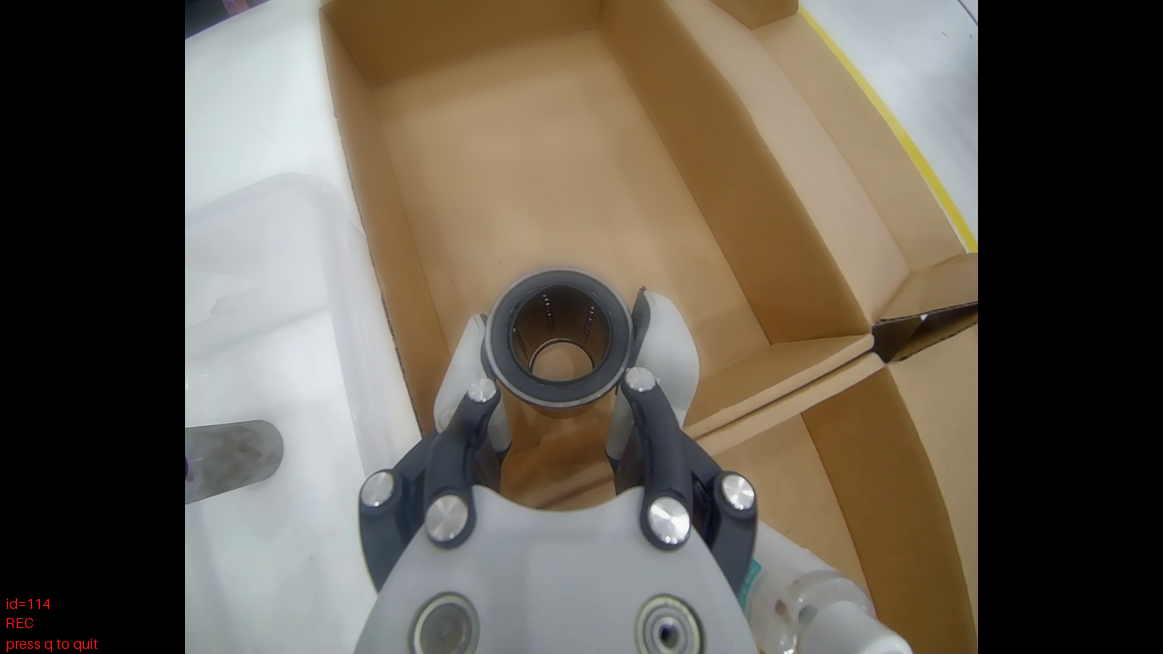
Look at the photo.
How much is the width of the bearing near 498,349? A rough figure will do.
52 mm
